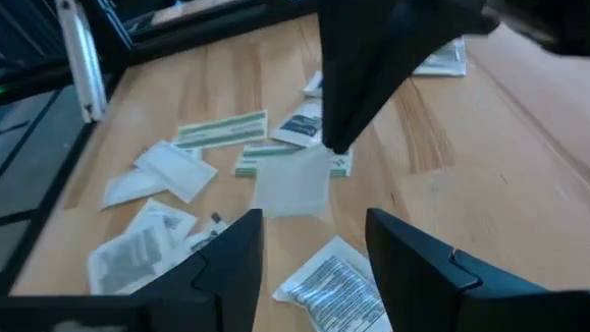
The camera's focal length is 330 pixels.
From where the picture was taken, pixel <239, 211> is about 0.226 meters away.
Measured point to point, pixel <548, 254> and pixel <231, 38> are 0.390 meters apart.
The camera depth at pixel <231, 38> is 0.423 meters.
Looking through the camera, pixel <266, 221> is about 0.215 meters away.
